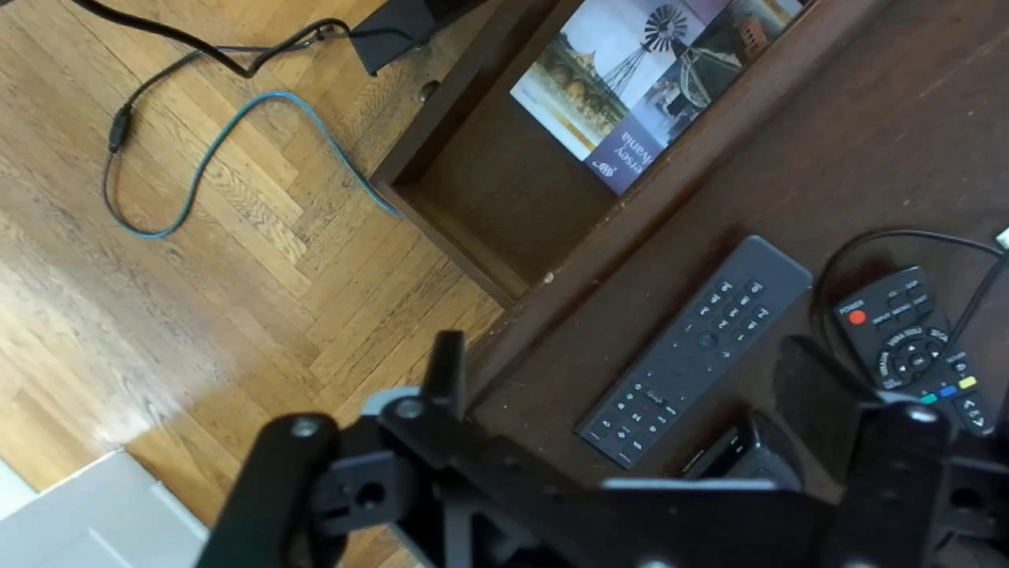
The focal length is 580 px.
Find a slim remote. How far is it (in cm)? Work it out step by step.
Pixel: (758, 281)
Edge pixels: (604, 453), (783, 255)
Size in the image = √((783 - 604)² + (453 - 255)²) = 267 px
Real size ≈ 16.8 cm
Depth = focal length × real size / size in the image = 580 × 16.8 / 267 = 36.5 cm
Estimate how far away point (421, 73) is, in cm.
101.1
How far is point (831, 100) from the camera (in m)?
0.331
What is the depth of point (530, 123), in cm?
56.1
